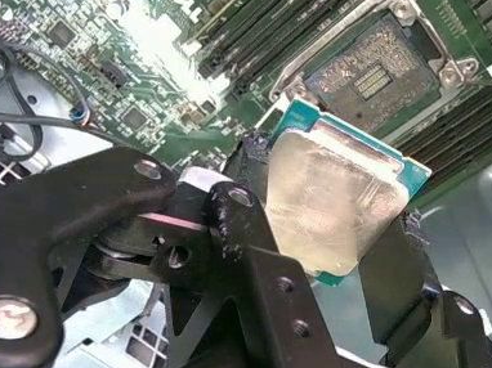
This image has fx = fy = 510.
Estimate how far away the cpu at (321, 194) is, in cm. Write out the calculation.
Real size ≈ 4.0 cm
Endpoints: (267, 163), (384, 230)
Size in pixels = √((384 − 267)² + (230 − 163)²) = 135 px
Depth = focal length × real size / size in pixels = 510 × 4.0 / 135 = 15.1 cm
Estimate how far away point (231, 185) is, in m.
0.12
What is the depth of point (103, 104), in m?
0.30
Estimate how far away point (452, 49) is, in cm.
27.8
